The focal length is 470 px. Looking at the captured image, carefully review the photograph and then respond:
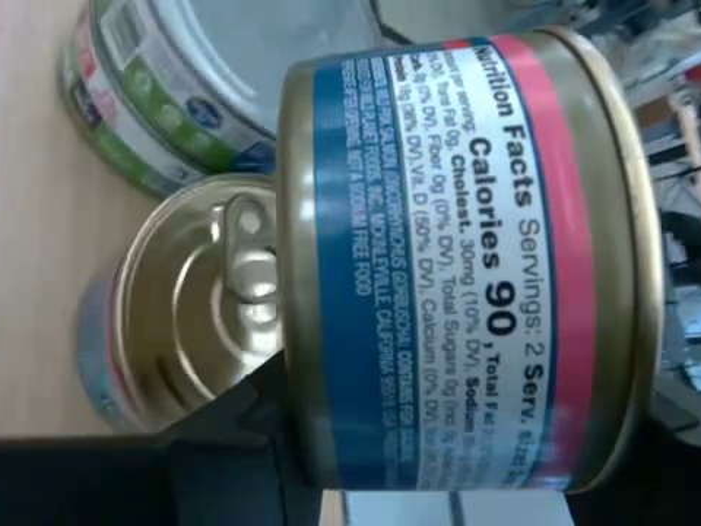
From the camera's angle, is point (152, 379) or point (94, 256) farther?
point (94, 256)

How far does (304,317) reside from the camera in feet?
0.21

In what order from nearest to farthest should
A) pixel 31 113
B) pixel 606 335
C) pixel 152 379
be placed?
pixel 606 335, pixel 152 379, pixel 31 113

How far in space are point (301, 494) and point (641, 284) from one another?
59 millimetres

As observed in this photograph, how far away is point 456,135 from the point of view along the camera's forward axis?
6.5cm

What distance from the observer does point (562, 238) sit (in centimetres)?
6.0

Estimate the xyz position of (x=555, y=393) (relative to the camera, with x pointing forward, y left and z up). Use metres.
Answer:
(0.063, -0.028, -0.018)

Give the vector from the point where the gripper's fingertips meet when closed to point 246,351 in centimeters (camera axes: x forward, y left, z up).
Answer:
(1.5, 4.4, -0.4)

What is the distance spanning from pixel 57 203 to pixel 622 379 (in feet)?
0.51

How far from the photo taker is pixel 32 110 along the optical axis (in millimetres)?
148

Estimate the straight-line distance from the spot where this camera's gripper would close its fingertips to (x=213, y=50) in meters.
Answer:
0.09

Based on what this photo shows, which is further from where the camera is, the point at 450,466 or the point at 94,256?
the point at 94,256

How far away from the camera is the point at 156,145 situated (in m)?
0.14

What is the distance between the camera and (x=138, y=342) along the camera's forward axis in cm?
11.3

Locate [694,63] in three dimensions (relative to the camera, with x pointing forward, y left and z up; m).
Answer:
(3.178, -2.433, 1.411)

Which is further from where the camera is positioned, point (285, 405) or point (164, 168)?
point (164, 168)

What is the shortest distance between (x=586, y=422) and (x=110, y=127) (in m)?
0.15

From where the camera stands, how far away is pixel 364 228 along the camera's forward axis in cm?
6.2

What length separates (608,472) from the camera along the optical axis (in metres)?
0.07

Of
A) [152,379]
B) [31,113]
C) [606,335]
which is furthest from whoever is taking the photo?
[31,113]

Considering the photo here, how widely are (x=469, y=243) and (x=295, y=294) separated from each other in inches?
0.94

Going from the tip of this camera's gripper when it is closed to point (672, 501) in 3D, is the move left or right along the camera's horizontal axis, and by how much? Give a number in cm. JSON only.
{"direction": "right", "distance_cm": 2.1}

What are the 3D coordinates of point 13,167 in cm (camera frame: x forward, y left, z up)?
(14.1, 9.6, 2.7)

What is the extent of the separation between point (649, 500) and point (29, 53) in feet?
0.62

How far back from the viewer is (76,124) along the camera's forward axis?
154mm

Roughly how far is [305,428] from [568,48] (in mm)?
70

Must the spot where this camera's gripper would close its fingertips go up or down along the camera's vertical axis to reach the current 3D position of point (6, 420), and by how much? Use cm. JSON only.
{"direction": "down", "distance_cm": 2.2}
